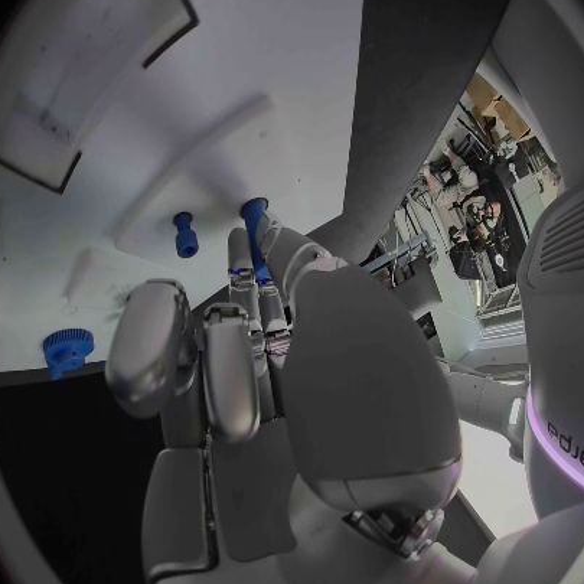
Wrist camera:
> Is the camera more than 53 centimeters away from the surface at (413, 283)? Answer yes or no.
yes
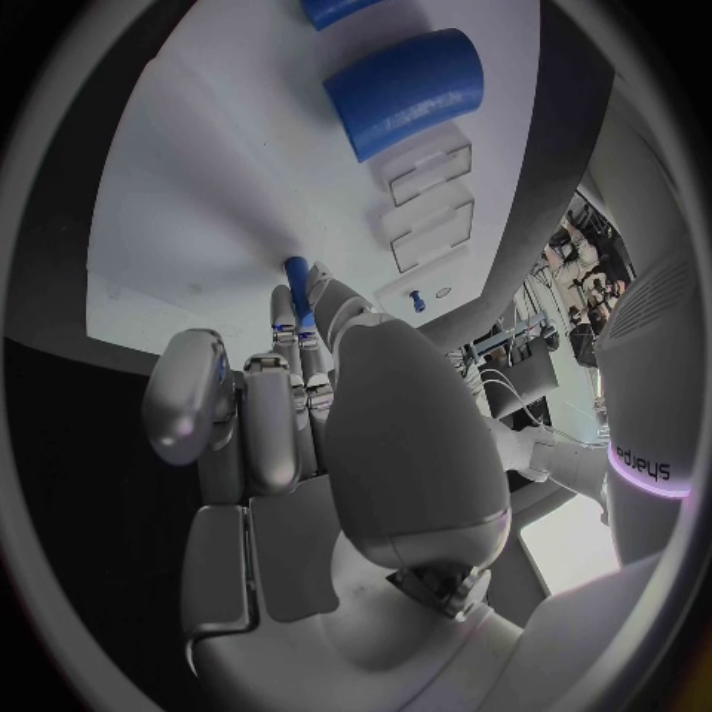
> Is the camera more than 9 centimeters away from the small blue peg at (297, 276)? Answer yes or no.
yes
